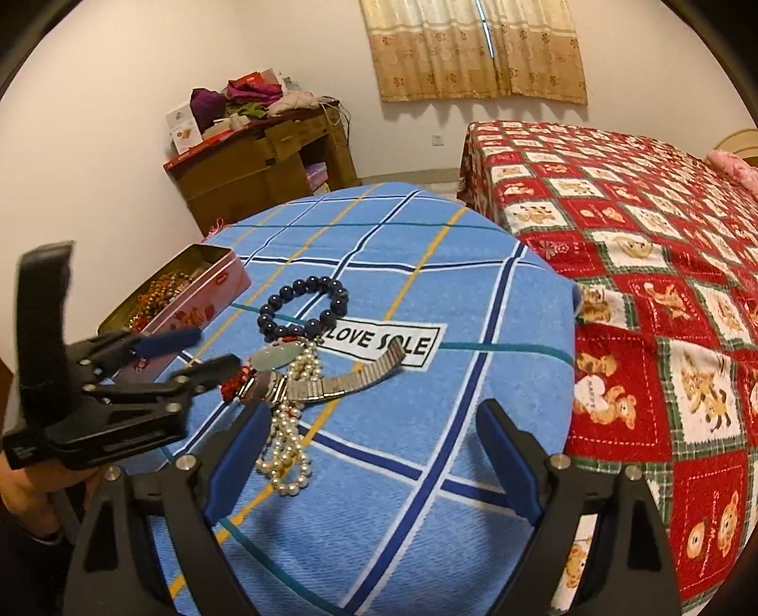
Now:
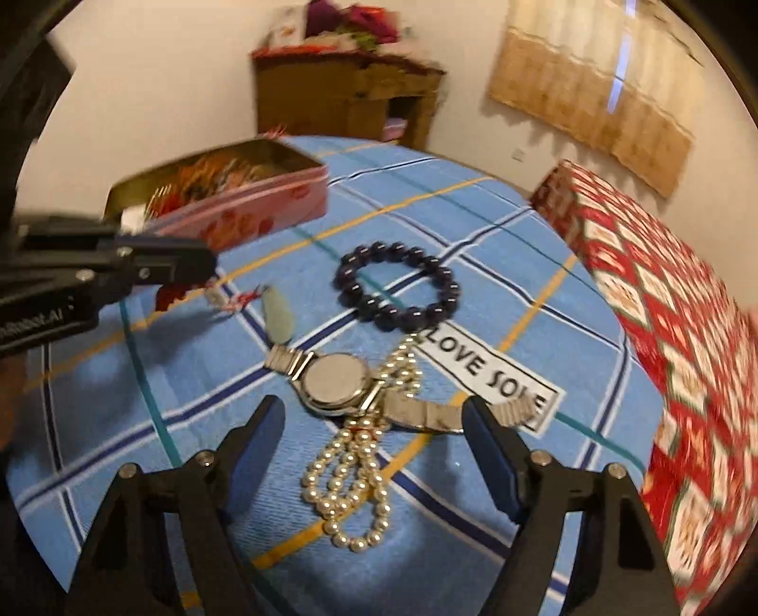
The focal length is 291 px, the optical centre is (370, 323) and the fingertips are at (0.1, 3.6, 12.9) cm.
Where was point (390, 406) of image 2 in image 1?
[291, 391]
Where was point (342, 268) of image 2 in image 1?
[260, 318]
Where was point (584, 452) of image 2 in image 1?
[474, 364]
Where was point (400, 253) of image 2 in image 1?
[301, 287]
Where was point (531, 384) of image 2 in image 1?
[415, 332]
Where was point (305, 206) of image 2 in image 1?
[230, 286]
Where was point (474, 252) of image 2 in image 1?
[361, 256]
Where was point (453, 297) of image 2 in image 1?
[340, 299]
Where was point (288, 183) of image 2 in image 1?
[210, 276]
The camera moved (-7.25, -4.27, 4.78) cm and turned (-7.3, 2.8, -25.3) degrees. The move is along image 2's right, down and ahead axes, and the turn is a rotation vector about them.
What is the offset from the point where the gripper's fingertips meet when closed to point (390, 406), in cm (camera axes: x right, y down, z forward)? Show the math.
Same point in image 1: (291, 391)
Lens distortion: small
Corrected for the turn = (291, 391) rotated by (7.3, -2.8, 25.3) degrees = (263, 312)
Parallax in x = 263 - 390 = -127 px
Pixels from centre = 263 - 370 = -107 px
Depth = (focal length * move right - pixels from centre * move ahead) / parallax = (291 * (-7.25) - (-107) * 4.78) / (-127) = (-2109.75 - (-511.46)) / (-127) = -1598.29 / (-127) = 12.6 cm
Right of the camera = (x - centre x) * depth / focal length = (390 - 370) * 12.6 / 291 = 0.9 cm
Down from the camera = (y - centre y) * depth / focal length = (406 - 323) * 12.6 / 291 = 3.6 cm
From the fingertips = (right, down, depth) - fingertips = (0.9, 3.6, 12.6) - (0.1, 3.6, 12.9) = (0.8, 0.0, -0.3) cm
Between the fingers? yes
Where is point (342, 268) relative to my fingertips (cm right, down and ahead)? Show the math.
Same point in image 1: (260, 318)
Lens distortion: too large to triangulate
Estimated depth ≈ 18.7 cm
Right of the camera = (x - centre x) * depth / focal length = (342 - 370) * 18.7 / 291 = -1.8 cm
Down from the camera = (y - centre y) * depth / focal length = (268 - 323) * 18.7 / 291 = -3.5 cm
From the fingertips = (right, down, depth) - fingertips = (-1.8, -3.5, 18.7) - (0.1, 3.6, 12.9) = (-1.9, -7.1, 5.8) cm
Between the fingers? no
